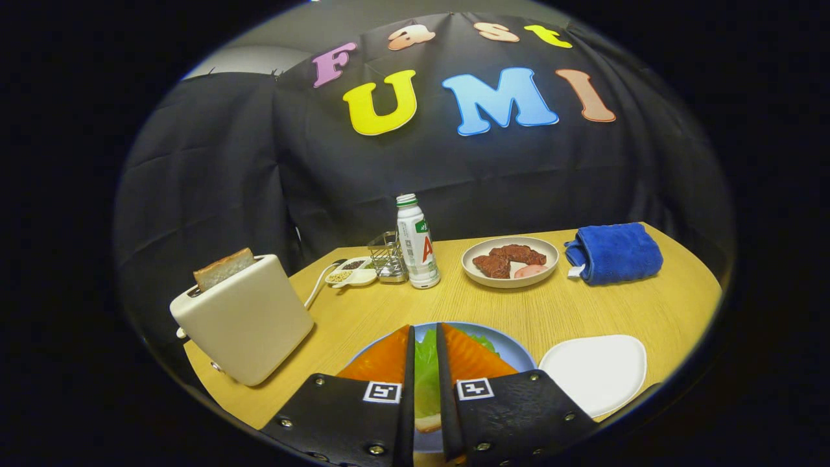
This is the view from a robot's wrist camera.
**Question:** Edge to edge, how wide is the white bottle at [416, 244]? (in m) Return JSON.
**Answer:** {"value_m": 0.058}

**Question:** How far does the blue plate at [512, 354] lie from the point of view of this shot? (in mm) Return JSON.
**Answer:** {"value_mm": 179}

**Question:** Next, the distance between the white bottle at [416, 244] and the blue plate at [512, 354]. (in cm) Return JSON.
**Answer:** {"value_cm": 26.7}

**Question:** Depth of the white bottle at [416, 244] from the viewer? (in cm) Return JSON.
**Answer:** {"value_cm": 38.7}

